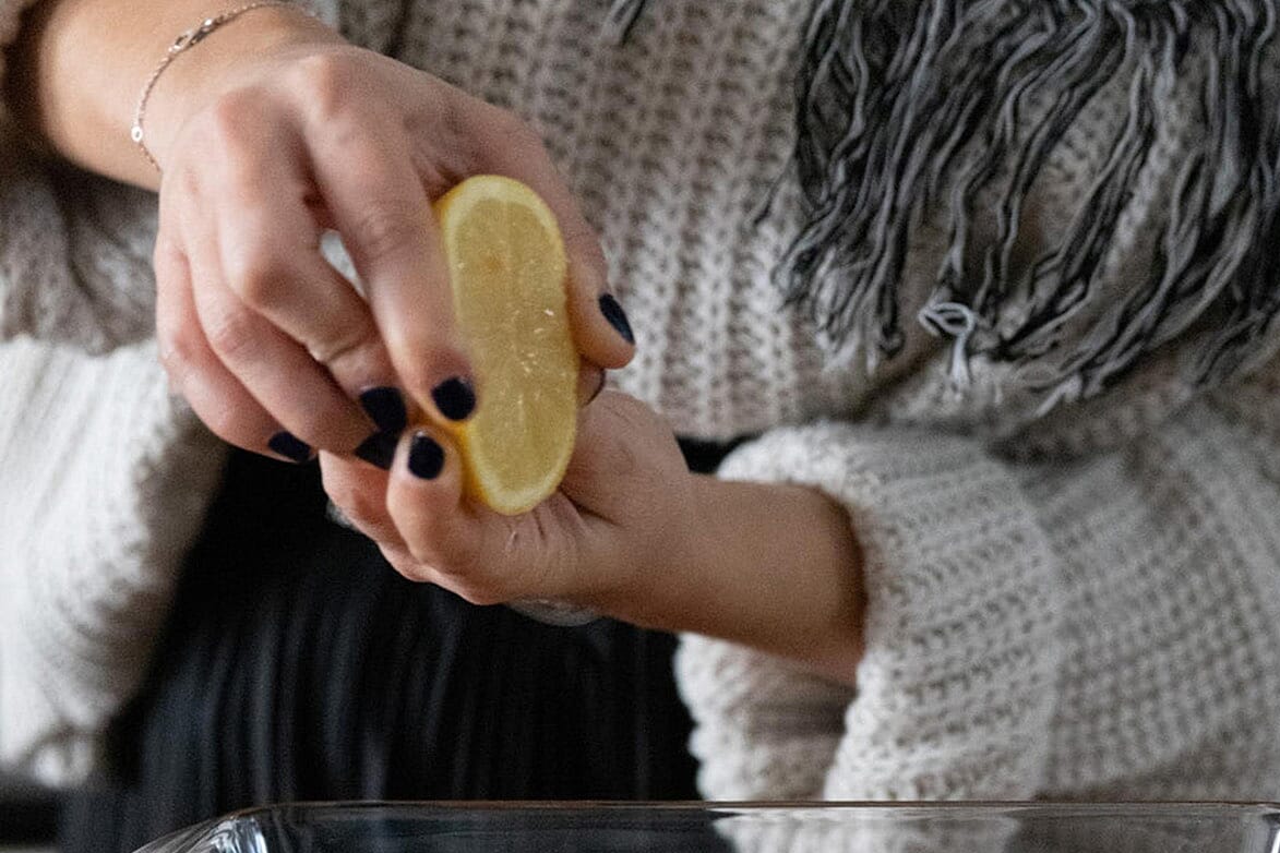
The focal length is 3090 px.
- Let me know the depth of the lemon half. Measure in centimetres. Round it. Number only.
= 69
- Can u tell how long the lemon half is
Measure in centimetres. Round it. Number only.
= 7
